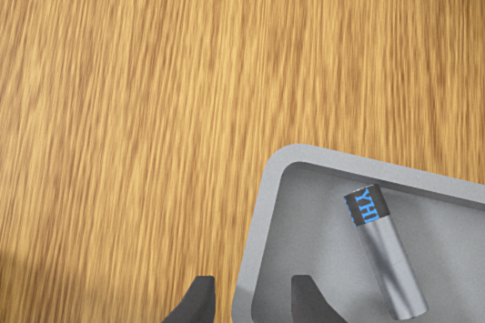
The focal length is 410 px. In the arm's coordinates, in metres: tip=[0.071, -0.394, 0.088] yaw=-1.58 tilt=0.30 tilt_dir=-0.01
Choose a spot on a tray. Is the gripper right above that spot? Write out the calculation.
Tray: pixel (449, 253)
Spot straight below the gripper: (253, 294)
Error right in the picture: about 0.079 m
Error up in the picture: about 0.015 m
Picture right, in the arm's axes = (cos(yaw), sin(yaw)) = (cos(-1.58), sin(-1.58)) = (-0.009, -1.000)
Picture up, in the arm's axes = (-sin(yaw), cos(yaw)) = (1.000, -0.009)
Move = error right * picture right + error up * picture up = 0.079 * (-0.009, -1.000) + 0.015 * (1.000, -0.009) = (0.014, -0.079) m
New position = tip + move = (0.071, -0.394) + (0.014, -0.079) = (0.085, -0.473) m
Distance to move = sqrt(0.014^2 + (-0.079)^2) = 0.080 m
Lined up (within 0.02 m)? 0.080 >= 0.02, so no
